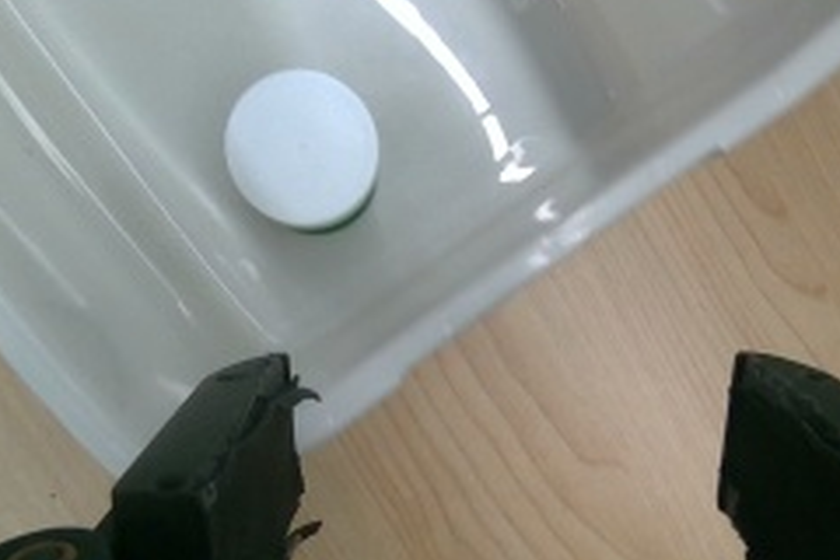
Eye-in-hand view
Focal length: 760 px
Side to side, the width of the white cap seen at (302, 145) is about 0.037 meters.
